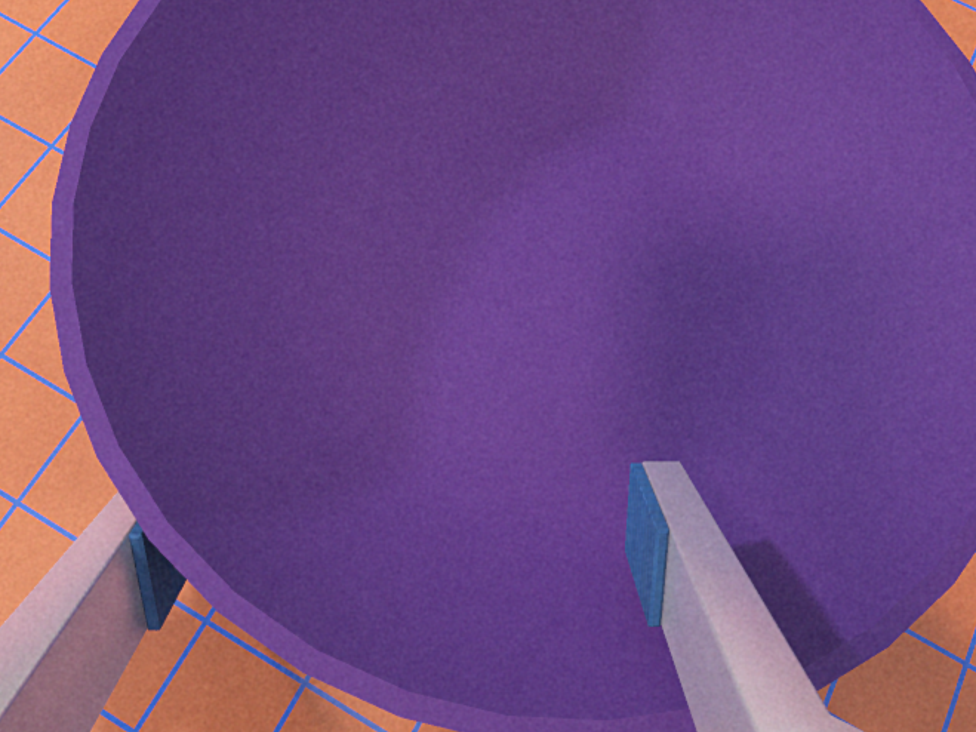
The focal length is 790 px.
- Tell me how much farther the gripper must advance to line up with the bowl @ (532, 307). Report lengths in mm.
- Around 34 mm to go.
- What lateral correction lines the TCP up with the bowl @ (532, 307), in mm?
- 20 mm to the right to line up with the bowl @ (532, 307).
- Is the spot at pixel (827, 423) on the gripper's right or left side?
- That's right.
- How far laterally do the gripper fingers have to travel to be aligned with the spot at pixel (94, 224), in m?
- Around 0.046 m to the left.
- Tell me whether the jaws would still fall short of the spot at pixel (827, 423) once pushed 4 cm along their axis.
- no
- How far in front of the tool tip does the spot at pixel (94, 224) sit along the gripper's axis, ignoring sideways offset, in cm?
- Close to 1.2 cm.
